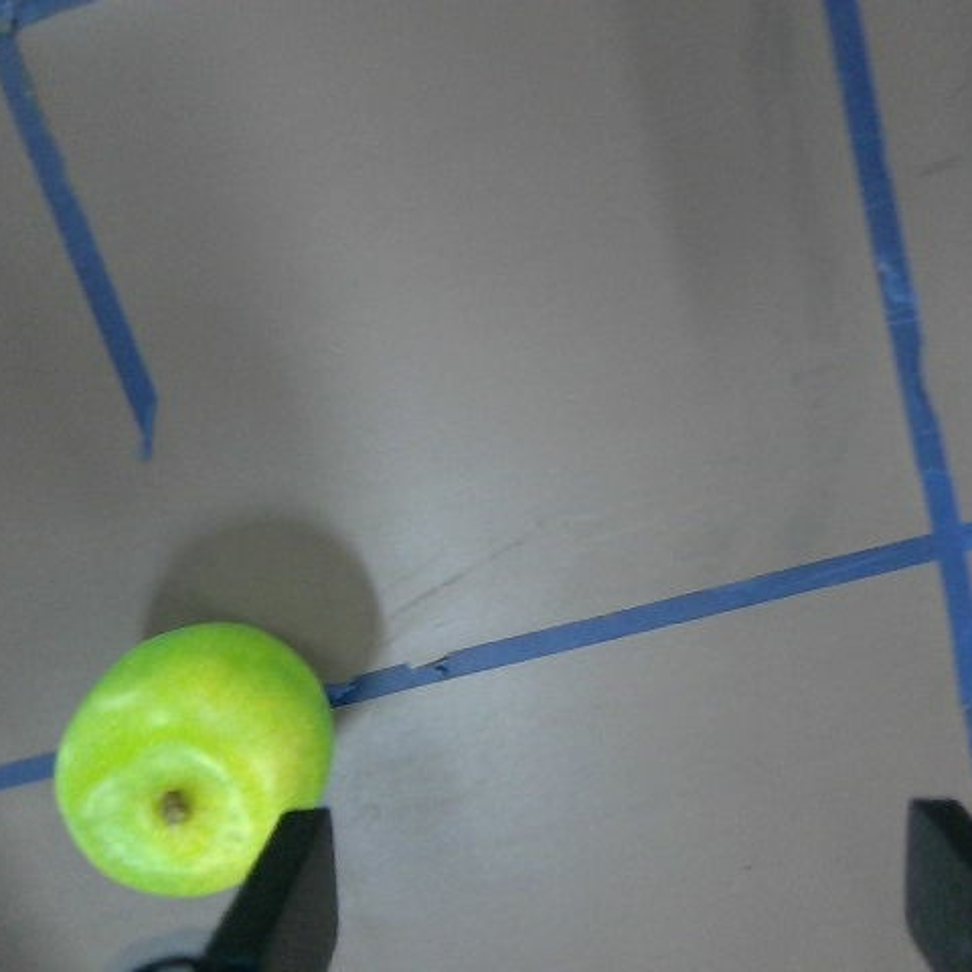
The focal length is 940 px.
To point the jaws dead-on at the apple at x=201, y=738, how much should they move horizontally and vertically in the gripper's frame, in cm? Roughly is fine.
left by 11 cm and down by 3 cm
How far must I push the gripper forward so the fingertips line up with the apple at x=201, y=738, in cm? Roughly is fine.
approx. 11 cm
